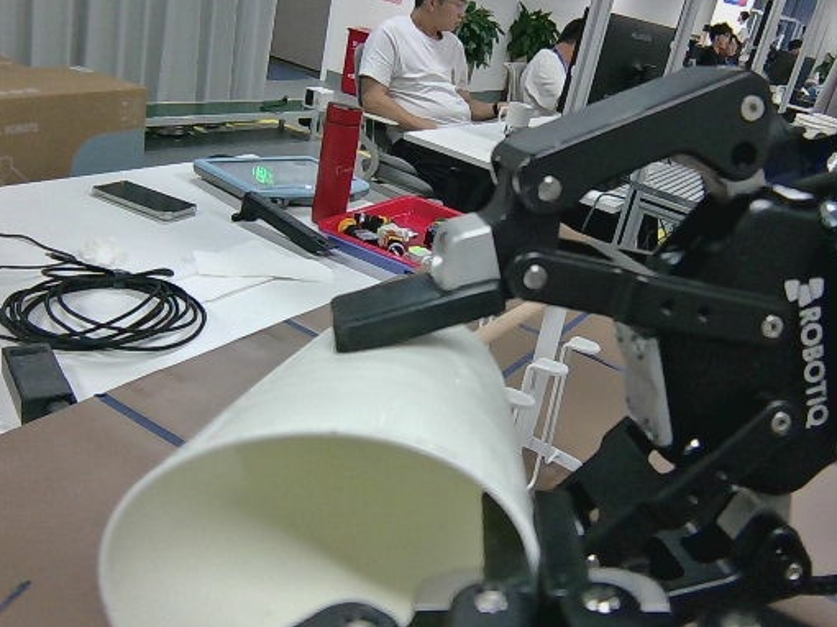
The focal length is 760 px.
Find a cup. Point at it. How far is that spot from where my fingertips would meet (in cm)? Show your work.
Where the fingertips would meet: pixel (537, 537), depth ≈ 16.0 cm
Cup: pixel (333, 489), depth ≈ 19.4 cm
Ahead = object depth - fingertip depth = 19.4 - 16.0 = 3.4 cm
Right of the fingertips ≈ -4.9 cm
Down from the fingertips ≈ 0.0 cm
Straight-line distance = √(ahead² + right² + down²) = √(3.4² + (-4.9)² + 0.0²) = 6.0 cm
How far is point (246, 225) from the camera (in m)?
1.311
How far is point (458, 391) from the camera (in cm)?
15.8
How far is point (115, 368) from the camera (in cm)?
84.8
